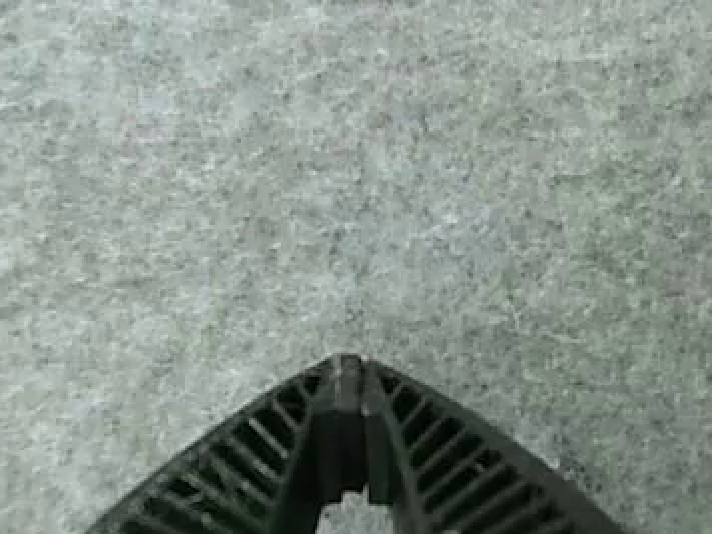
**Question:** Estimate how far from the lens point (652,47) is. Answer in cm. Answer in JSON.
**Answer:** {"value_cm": 13.7}

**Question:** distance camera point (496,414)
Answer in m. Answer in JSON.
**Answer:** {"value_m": 0.135}

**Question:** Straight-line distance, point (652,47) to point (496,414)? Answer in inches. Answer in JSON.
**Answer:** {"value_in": 2.4}

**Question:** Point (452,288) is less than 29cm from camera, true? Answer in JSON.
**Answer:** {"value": true}

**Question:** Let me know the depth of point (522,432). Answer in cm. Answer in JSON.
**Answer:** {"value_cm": 13.4}

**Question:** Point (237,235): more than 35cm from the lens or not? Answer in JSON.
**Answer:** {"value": false}

